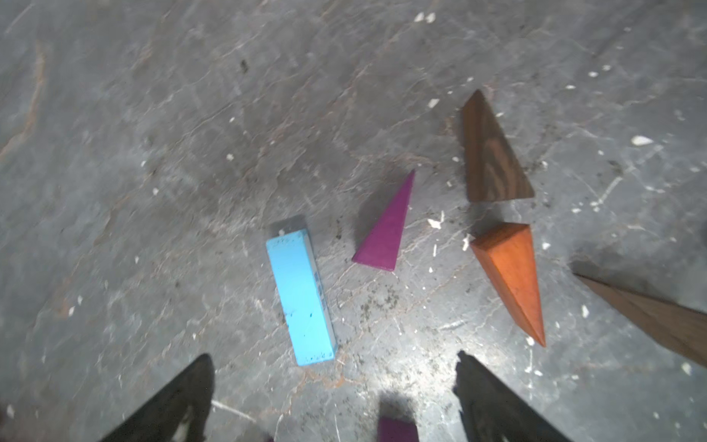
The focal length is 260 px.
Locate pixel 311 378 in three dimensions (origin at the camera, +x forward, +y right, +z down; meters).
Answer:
(0.195, -0.032, 0.112)

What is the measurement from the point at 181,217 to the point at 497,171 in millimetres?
227

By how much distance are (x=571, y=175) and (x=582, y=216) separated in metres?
0.025

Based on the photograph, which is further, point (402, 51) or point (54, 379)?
point (54, 379)

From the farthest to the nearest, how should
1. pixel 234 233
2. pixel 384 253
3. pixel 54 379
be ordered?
pixel 54 379 > pixel 234 233 > pixel 384 253

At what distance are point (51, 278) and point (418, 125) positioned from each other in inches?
13.37

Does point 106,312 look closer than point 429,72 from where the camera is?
No

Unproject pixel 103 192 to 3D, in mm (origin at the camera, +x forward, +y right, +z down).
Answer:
(208, -214, -23)

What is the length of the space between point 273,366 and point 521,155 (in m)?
0.226

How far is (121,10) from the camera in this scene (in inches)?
7.84

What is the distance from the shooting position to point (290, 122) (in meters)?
0.188

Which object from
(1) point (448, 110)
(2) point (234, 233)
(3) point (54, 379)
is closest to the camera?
(1) point (448, 110)

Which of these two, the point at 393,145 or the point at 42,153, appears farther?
the point at 42,153

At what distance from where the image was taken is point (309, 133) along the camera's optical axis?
18.7 centimetres

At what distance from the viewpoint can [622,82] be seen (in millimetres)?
165

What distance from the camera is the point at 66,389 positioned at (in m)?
0.222

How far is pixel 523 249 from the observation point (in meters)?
0.147

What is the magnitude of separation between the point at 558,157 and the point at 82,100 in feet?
1.209

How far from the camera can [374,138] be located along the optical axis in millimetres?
183

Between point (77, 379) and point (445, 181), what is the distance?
0.354 metres

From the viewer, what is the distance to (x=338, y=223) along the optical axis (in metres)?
0.188

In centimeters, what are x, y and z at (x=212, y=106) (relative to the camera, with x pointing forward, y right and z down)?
(19.4, -11.1, -8.3)

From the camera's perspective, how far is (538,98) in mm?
170
